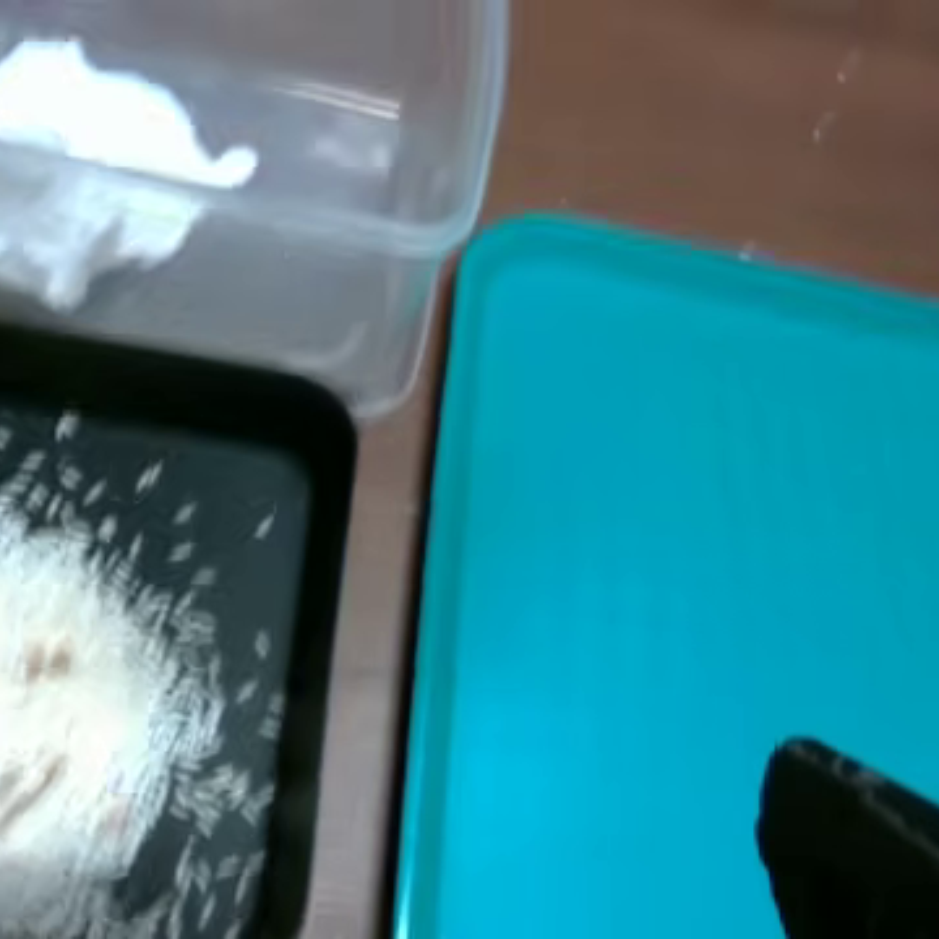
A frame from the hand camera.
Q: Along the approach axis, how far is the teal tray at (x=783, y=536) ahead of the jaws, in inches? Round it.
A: 9
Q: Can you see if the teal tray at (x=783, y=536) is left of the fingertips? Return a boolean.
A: false
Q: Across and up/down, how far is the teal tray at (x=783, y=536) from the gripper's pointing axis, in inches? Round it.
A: right by 7 / down by 4
